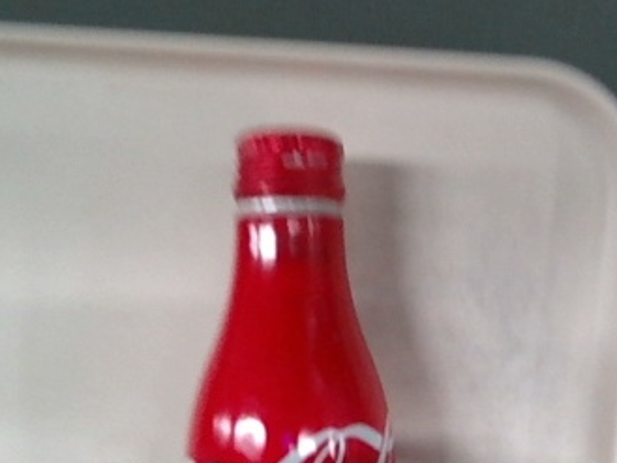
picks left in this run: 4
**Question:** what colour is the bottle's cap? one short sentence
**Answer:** The cap is red.

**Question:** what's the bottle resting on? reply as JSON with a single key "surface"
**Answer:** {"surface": "tray"}

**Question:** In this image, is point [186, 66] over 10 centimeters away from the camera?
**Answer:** Yes.

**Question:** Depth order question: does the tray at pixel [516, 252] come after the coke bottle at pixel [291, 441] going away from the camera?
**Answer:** Yes.

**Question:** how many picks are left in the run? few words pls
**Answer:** 4 picks left

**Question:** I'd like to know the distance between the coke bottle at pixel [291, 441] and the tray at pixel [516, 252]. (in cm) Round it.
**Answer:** 9 centimeters.

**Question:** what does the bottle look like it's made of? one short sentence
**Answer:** It looks like shiny painted metal, probably aluminium.

